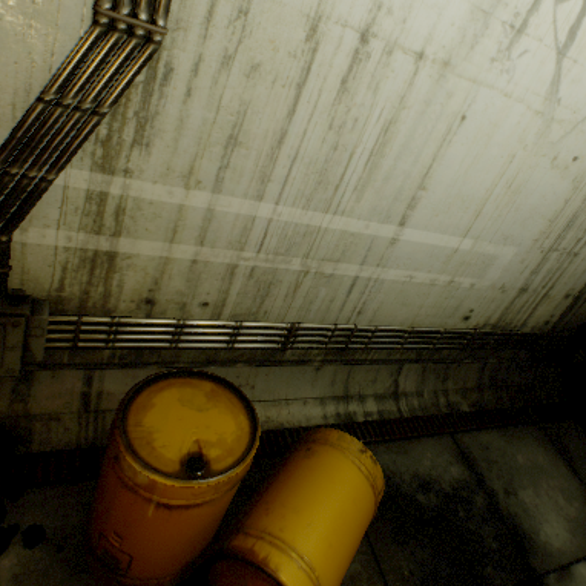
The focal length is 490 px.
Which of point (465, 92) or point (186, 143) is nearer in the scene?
point (186, 143)

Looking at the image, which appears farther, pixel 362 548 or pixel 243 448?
pixel 362 548

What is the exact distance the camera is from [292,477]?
3.41m

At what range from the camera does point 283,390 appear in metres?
4.77

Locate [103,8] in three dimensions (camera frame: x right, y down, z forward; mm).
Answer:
(-882, -1362, 2408)

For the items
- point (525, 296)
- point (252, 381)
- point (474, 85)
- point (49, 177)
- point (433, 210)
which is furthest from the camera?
point (525, 296)

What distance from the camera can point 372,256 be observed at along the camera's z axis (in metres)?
4.07

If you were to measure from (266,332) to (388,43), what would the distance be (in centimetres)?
244

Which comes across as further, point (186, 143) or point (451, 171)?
point (451, 171)

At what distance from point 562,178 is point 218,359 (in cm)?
346

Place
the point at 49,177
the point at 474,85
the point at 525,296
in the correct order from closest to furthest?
the point at 49,177
the point at 474,85
the point at 525,296

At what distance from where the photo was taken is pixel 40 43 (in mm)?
2483

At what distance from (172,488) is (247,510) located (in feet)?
2.70

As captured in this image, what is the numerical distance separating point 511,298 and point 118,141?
163 inches

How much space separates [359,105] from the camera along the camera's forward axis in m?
3.12

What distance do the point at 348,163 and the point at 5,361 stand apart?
8.47ft

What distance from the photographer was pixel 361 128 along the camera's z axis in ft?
10.6

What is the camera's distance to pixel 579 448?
5.80m

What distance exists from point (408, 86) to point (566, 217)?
2.46 meters

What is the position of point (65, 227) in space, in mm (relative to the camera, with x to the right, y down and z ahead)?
(-1339, -407, 3164)

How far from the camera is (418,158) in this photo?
3531 mm

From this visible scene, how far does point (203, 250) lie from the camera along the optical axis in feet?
11.7

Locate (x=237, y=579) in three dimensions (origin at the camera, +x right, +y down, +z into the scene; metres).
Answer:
(-0.30, 1.67, 3.07)
